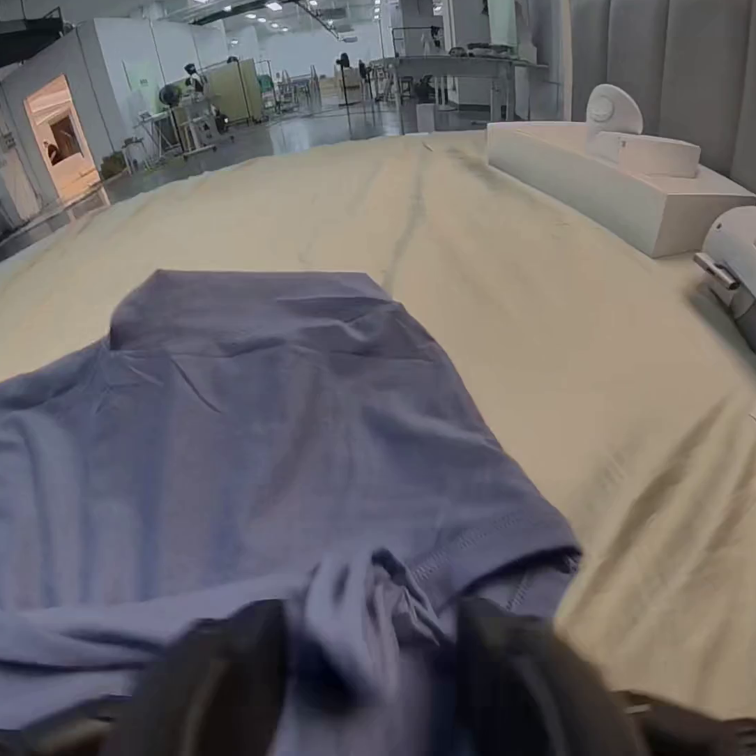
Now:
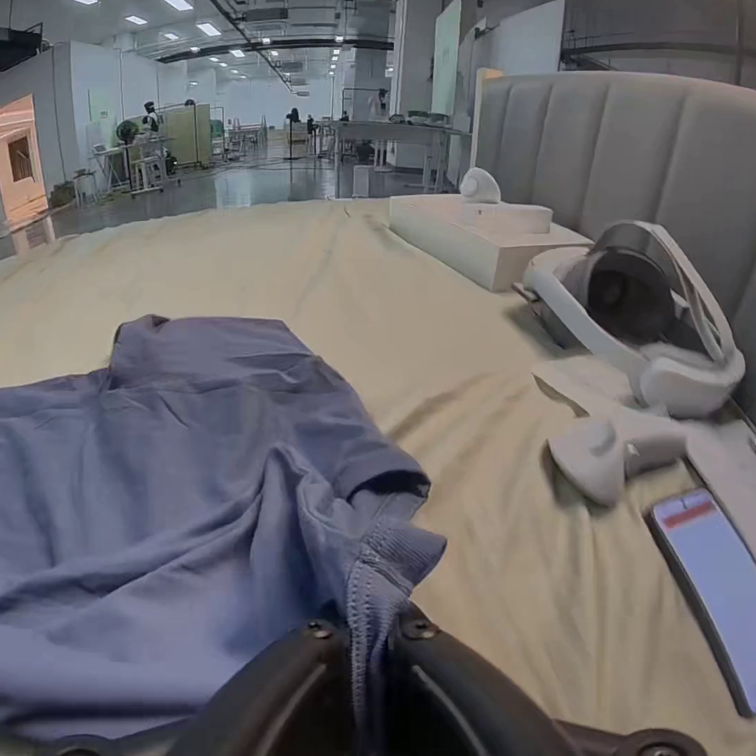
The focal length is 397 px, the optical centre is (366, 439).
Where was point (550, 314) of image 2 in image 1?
[754, 309]
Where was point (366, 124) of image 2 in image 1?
[425, 59]
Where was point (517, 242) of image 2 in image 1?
[682, 189]
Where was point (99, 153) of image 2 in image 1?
[144, 120]
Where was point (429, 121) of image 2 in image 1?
[493, 52]
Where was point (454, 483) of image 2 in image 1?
[682, 685]
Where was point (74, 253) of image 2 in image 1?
[103, 227]
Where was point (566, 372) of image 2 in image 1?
out of view
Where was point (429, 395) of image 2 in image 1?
[635, 480]
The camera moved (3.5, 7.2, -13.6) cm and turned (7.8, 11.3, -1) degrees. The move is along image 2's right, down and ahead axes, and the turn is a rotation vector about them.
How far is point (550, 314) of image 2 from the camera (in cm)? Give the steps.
In image 1: (754, 309)
Lens distortion: too large to triangulate
Estimated depth ≈ 37.6 cm
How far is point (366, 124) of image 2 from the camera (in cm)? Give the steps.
In image 1: (425, 59)
Lens distortion: too large to triangulate
Estimated depth ≈ 232.5 cm
